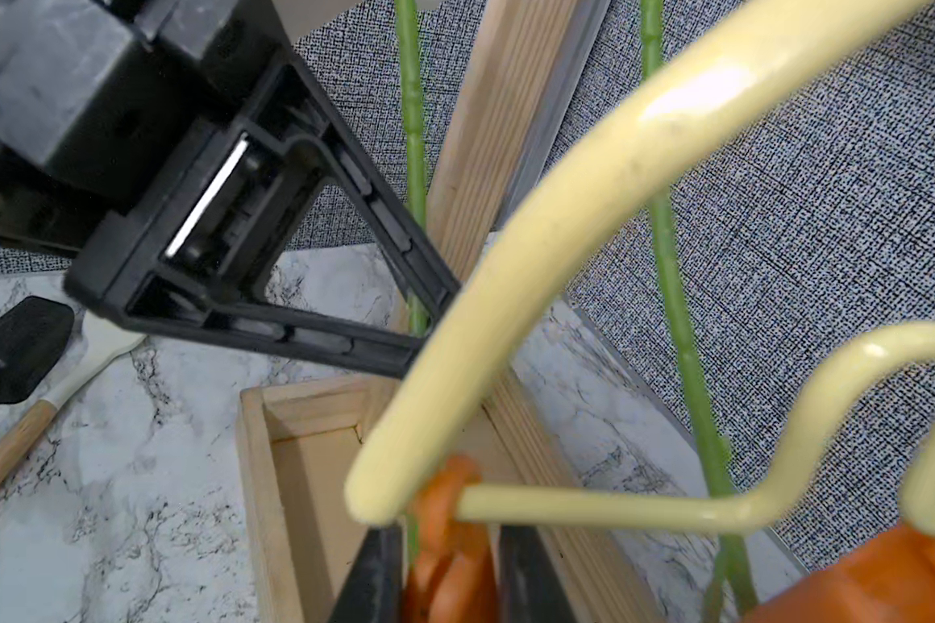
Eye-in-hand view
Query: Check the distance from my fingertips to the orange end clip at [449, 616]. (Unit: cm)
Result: Distance is 1.4cm.
